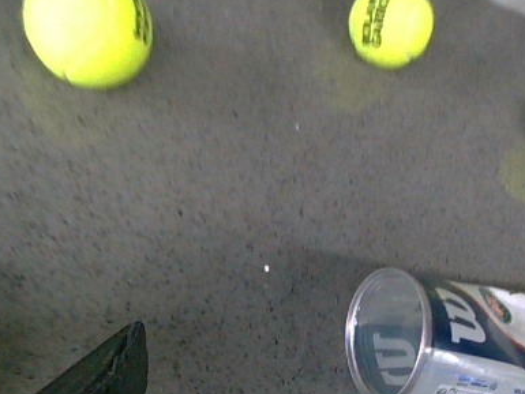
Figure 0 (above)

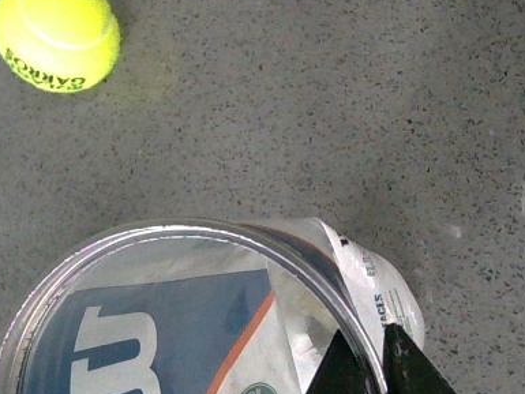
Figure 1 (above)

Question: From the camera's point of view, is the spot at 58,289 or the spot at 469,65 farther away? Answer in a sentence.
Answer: Of the spot at 469,65 and the spot at 58,289, the camera is farther from the spot at 469,65.

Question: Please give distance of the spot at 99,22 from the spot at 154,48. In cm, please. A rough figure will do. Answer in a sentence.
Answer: Going straight from the spot at 99,22 to the spot at 154,48 covers 4 cm.

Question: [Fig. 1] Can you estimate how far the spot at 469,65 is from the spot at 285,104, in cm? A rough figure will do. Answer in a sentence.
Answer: A straight line from the spot at 285,104 to the spot at 469,65 would be 11 cm long.

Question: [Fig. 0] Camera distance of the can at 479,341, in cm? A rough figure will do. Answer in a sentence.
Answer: The range from the camera to the can at 479,341 is 28 cm.

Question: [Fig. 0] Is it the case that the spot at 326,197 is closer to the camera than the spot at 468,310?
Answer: No

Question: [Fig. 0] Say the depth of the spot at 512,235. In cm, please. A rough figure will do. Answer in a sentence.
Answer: Looking through the camera, the spot at 512,235 is about 45 cm away.

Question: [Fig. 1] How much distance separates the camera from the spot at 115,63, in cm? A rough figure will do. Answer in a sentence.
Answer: The spot at 115,63 sits 38 cm from the camera.

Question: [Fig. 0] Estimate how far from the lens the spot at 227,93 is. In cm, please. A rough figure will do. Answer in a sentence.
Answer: Relative to the camera, the spot at 227,93 sits at a depth of 39 cm.

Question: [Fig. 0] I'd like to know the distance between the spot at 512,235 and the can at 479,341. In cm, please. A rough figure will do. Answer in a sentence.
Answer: The Euclidean distance from the spot at 512,235 to the can at 479,341 measures 20 cm.

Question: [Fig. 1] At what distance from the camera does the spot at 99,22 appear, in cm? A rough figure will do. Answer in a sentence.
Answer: The distance from the camera to the spot at 99,22 is 34 cm.

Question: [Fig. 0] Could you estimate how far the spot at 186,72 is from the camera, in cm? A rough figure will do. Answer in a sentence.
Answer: Seen from the camera, the spot at 186,72 lies at a depth of 38 cm.

